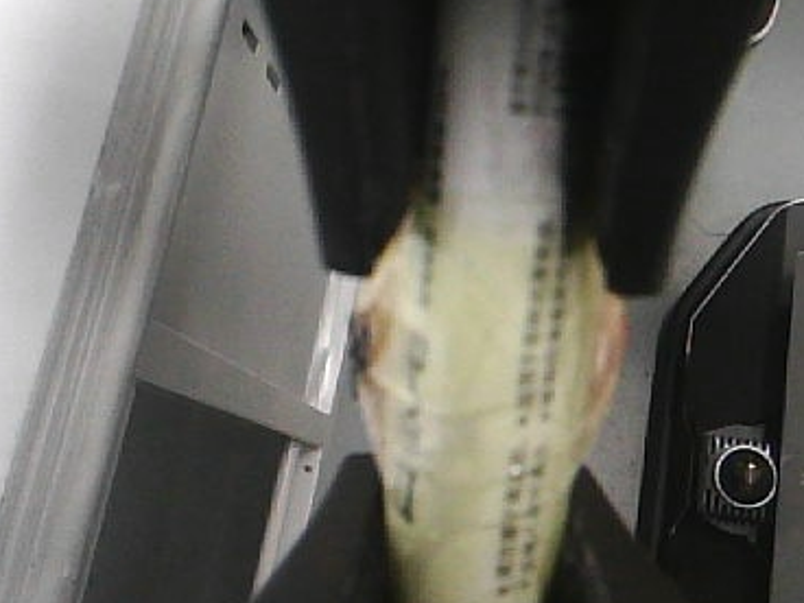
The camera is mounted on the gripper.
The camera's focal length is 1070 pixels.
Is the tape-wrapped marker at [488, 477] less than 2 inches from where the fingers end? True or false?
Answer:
True.
